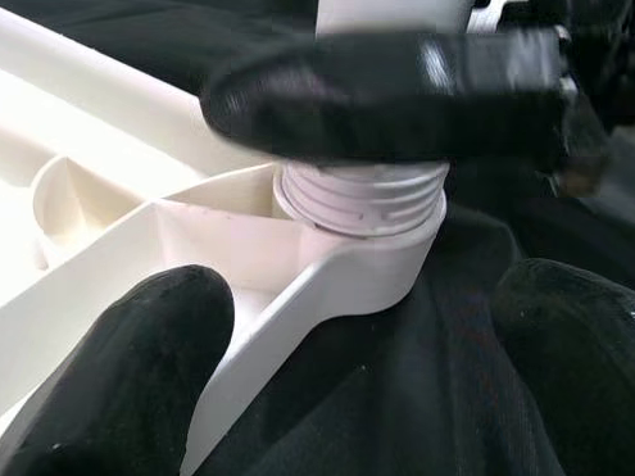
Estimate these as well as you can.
Relative to pixel 622,377, pixel 353,368 is further back by 7.8 centimeters.
Comparing how far pixel 449,416 and pixel 517,32 are from the camera, the farther is pixel 449,416.
As the crow flies, pixel 622,377 to pixel 353,368 is 8.5 centimeters.
